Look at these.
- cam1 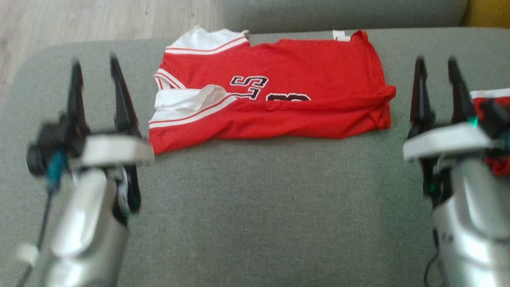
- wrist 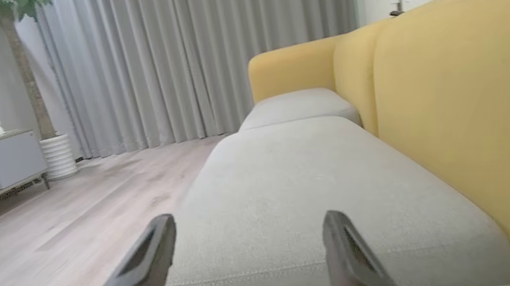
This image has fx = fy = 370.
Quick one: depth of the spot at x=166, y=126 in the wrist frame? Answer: about 3.782 meters
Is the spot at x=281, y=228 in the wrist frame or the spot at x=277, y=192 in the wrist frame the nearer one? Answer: the spot at x=281, y=228 in the wrist frame
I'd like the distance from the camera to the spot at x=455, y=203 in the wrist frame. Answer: about 0.582 meters
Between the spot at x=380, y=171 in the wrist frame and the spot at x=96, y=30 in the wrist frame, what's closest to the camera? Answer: the spot at x=380, y=171 in the wrist frame
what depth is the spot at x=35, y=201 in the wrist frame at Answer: about 2.536 meters
